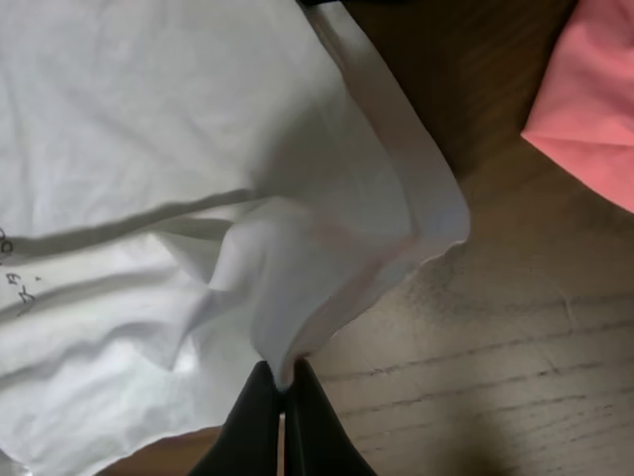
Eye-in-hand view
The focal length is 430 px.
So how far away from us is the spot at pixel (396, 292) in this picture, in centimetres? 22.1 centimetres
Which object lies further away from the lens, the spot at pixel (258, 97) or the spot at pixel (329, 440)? The spot at pixel (258, 97)
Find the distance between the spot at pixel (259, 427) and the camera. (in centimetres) 6.4 centimetres
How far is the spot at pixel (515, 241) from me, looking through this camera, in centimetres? 19.9 centimetres
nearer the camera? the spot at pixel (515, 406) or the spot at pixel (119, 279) The spot at pixel (515, 406)
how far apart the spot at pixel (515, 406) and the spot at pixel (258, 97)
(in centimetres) 20.1 centimetres
